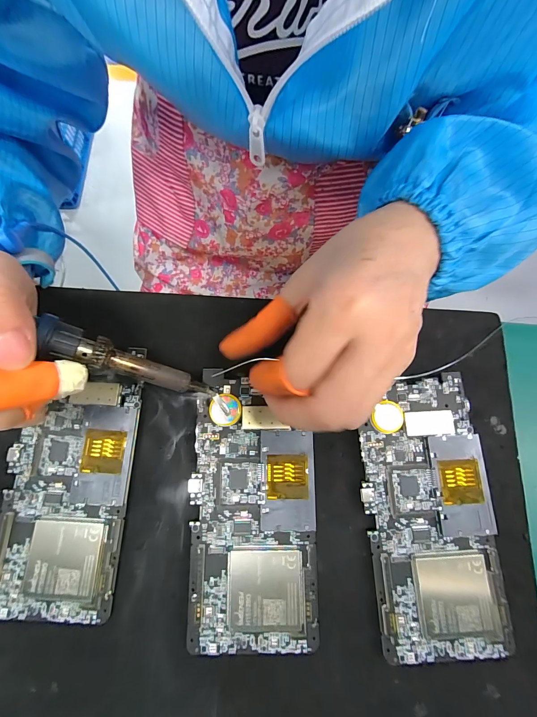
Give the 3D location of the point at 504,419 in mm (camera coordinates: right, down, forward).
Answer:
(155, 40, 208)

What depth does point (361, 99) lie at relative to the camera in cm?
18.6

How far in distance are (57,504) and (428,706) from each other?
0.774 feet

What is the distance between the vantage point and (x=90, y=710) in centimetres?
16.7

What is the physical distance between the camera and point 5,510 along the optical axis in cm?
18.6

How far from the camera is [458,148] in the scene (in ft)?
0.57

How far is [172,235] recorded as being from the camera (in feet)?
1.16

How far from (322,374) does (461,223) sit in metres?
0.12

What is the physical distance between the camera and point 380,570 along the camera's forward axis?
181 mm

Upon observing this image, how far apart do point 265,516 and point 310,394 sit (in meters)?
0.09

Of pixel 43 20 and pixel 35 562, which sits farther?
pixel 43 20

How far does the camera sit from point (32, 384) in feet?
0.43

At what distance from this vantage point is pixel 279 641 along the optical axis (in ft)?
0.56

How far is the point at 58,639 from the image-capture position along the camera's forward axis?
0.576 ft

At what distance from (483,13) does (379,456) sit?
241 millimetres

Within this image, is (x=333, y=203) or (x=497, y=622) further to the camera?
(x=333, y=203)

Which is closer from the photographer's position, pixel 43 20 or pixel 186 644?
pixel 186 644

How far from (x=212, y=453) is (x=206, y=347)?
7.1 cm

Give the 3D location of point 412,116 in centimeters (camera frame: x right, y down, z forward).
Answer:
(9.0, -15.1, 19.8)

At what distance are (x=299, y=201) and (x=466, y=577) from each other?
299 millimetres

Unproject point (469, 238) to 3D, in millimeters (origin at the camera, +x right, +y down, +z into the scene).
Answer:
(107, -64, 168)
